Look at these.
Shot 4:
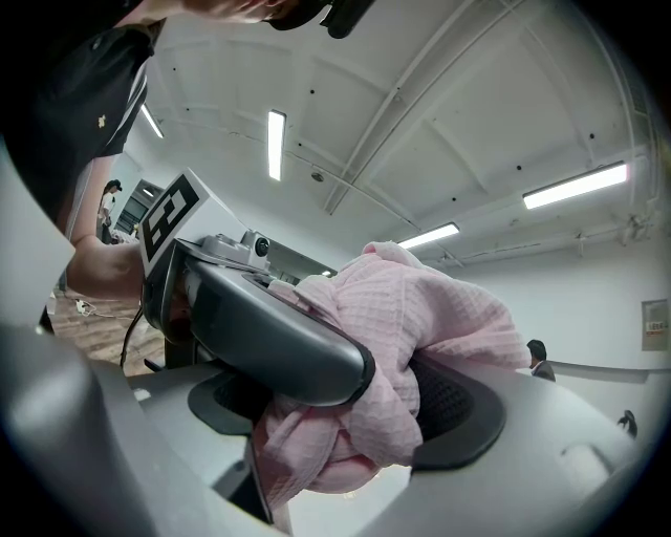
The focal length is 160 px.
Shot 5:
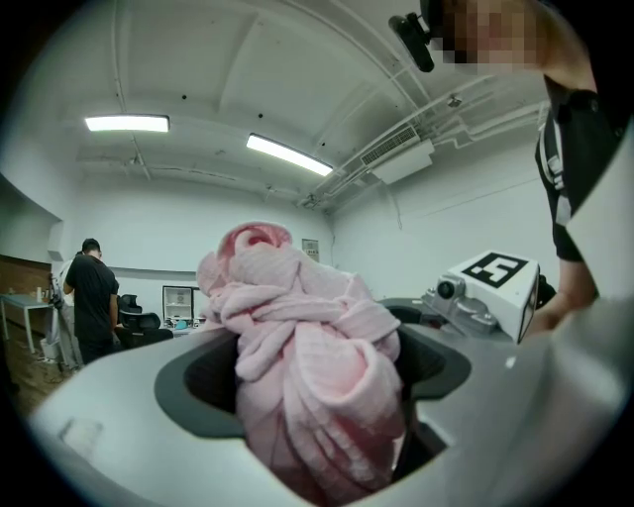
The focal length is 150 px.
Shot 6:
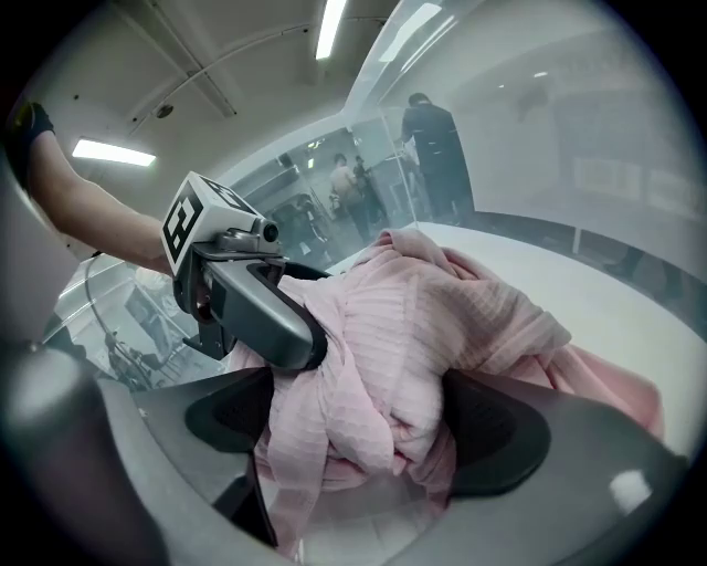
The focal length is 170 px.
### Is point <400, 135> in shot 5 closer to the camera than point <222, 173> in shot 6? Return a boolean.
true

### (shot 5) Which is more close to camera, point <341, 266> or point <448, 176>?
point <448, 176>

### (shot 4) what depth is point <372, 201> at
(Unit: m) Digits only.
2.91

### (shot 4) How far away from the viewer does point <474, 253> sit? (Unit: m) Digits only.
2.33

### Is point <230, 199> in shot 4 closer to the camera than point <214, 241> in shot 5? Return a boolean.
false

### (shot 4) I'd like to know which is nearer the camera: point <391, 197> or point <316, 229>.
point <391, 197>

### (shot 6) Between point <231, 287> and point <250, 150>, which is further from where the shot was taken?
point <250, 150>

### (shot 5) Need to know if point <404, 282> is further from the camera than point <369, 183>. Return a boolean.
false

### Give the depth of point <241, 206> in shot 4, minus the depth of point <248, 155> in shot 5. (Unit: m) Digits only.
0.99

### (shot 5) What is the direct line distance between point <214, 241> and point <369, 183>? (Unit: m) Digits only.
3.13

